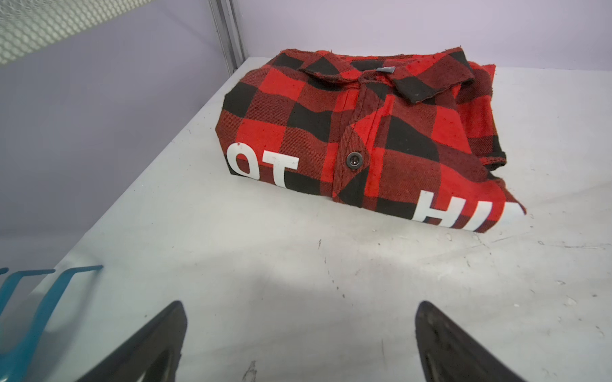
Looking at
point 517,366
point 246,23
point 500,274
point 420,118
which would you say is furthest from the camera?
point 246,23

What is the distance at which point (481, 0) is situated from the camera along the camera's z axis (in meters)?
0.300

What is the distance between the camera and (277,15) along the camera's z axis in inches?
14.78

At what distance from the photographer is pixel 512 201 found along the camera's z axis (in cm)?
14.3

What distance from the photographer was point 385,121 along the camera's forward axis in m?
0.185

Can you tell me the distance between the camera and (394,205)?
169 mm

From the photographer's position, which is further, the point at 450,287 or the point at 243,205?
the point at 243,205

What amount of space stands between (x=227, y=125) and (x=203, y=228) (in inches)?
3.41

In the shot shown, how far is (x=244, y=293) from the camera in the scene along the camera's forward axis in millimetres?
158

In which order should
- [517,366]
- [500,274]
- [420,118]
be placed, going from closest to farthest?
1. [517,366]
2. [500,274]
3. [420,118]

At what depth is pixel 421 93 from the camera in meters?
0.204

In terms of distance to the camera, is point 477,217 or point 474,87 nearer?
point 477,217

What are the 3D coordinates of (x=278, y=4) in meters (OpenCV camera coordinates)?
(-0.046, -0.285, 0.364)

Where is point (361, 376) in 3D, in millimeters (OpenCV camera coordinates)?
(30, 94, 125)

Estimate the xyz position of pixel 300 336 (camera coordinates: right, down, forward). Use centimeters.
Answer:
(-0.3, 8.3, 13.9)

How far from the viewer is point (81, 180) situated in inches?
8.51

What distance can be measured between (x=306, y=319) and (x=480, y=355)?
0.321 ft

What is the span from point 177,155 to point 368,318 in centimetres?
24.7

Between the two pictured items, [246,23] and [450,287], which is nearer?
[450,287]

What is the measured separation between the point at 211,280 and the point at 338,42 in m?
0.383

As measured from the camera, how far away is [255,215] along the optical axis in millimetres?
198

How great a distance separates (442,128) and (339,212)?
10.9cm

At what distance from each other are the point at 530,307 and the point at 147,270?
0.853ft
